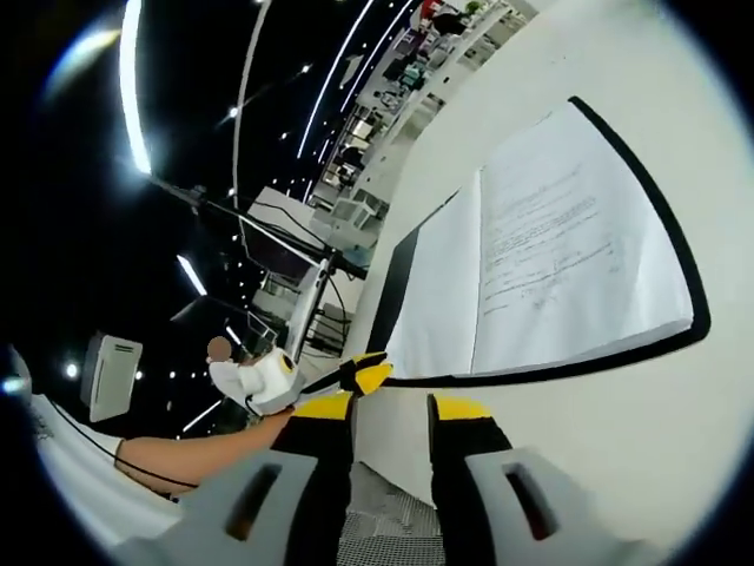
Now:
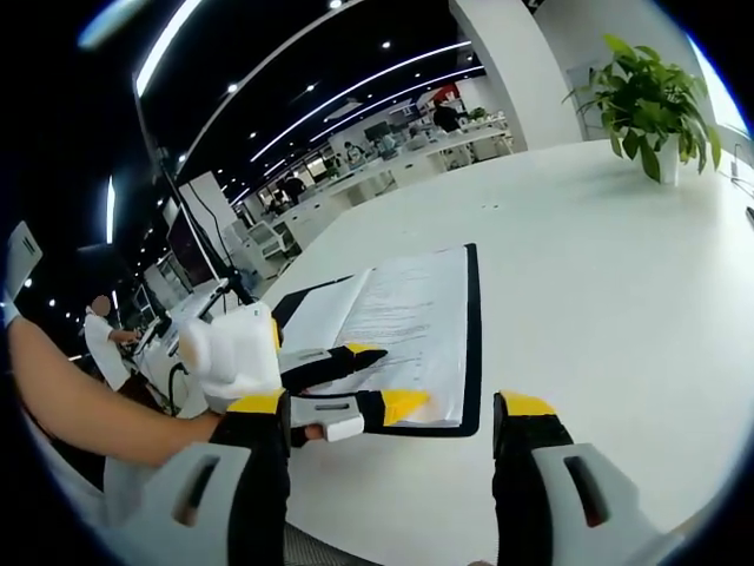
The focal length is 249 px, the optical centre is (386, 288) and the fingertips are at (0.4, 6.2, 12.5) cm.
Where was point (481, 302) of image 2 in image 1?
[630, 147]
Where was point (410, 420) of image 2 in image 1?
[629, 334]
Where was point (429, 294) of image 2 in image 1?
[569, 159]
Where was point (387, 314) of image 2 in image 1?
[529, 205]
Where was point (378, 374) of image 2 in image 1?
[560, 285]
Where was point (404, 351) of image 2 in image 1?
[579, 243]
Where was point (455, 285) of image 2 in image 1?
[590, 138]
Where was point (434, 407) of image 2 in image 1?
[659, 304]
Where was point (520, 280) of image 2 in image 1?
[650, 111]
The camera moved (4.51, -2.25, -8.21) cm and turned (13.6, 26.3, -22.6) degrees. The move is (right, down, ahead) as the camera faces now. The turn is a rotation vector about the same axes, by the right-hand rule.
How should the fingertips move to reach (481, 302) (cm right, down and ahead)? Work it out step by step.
Same point in image 1: (630, 147)
Lens distortion: too large to triangulate
Depth by eye ≈ 29.4 cm
Right of the camera ≈ 11.7 cm
Down from the camera ≈ 1.7 cm
Offset = (right, down, depth) - fingertips = (11.7, 1.7, 29.4) - (0.4, 6.2, 12.5) = (11.3, -4.5, 16.9) cm
Between the fingers? no
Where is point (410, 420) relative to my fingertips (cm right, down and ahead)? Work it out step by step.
Same point in image 1: (629, 334)
Lens distortion: too large to triangulate
Depth by eye ≈ 19.8 cm
Right of the camera ≈ 2.1 cm
Down from the camera ≈ 11.7 cm
Offset = (right, down, depth) - fingertips = (2.1, 11.7, 19.8) - (0.4, 6.2, 12.5) = (1.7, 5.5, 7.3) cm
Between the fingers? no
